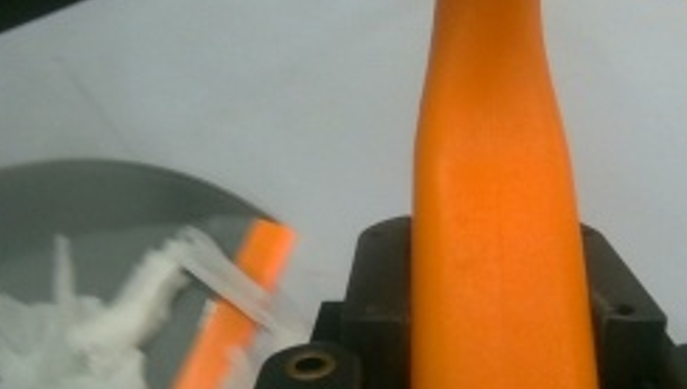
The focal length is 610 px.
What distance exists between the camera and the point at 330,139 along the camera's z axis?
0.299 metres

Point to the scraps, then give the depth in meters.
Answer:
[66,373], 0.236 meters

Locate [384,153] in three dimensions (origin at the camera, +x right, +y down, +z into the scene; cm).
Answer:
(2.0, -1.9, 28.8)

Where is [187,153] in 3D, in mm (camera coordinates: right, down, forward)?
(-74, -19, 308)

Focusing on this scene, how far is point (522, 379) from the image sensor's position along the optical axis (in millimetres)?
68

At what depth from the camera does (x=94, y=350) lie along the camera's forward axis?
0.240 m

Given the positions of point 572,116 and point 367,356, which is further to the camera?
point 572,116

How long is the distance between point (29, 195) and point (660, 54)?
317 millimetres

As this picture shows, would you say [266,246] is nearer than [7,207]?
Yes

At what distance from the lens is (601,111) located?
284 millimetres

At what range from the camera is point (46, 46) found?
38.4cm

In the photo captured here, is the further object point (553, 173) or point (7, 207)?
point (7, 207)

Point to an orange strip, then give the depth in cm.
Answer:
(226,319), 24.1 cm

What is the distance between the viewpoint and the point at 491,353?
70mm

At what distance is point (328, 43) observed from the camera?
13.81 inches

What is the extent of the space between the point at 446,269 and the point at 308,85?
0.261m

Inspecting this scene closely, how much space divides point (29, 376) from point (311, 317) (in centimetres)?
10.5

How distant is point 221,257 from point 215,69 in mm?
130

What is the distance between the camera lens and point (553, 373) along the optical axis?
0.223 ft
